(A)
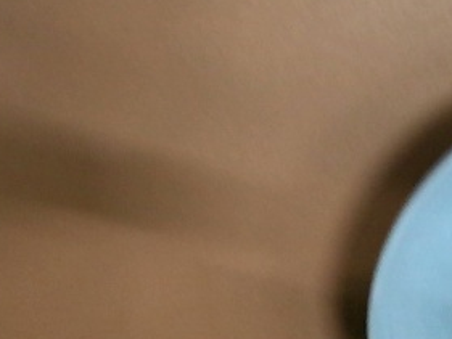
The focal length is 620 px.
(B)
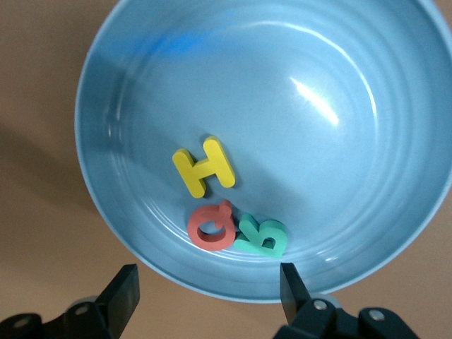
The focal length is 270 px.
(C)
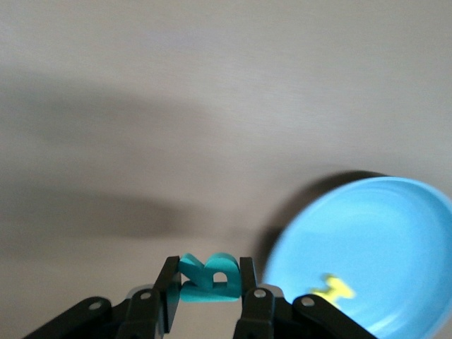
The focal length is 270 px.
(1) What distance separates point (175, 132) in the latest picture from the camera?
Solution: ~21.1 cm
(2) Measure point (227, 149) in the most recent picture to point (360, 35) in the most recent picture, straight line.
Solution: ~13.9 cm
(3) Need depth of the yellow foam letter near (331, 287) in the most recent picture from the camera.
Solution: ~25.8 cm
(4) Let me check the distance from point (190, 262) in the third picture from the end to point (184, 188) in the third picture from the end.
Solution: ~3.4 cm
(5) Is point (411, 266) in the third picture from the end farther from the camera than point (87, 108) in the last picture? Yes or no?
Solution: Yes
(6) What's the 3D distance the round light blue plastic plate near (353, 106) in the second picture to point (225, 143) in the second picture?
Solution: ~7.3 cm
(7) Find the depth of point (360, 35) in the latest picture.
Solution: ~21.5 cm
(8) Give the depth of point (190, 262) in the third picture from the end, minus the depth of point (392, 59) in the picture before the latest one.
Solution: 13.7 cm
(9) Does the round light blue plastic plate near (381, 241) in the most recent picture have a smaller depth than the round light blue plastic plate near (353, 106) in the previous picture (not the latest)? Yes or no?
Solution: No
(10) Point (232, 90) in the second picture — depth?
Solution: ~14.8 cm
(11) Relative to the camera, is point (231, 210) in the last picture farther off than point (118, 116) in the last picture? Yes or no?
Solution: Yes
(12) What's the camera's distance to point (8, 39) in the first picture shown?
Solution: ~23.3 cm
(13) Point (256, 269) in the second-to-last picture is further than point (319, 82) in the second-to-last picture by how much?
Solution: ~4.4 cm
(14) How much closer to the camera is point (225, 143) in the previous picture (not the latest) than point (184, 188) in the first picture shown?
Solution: 9.9 cm
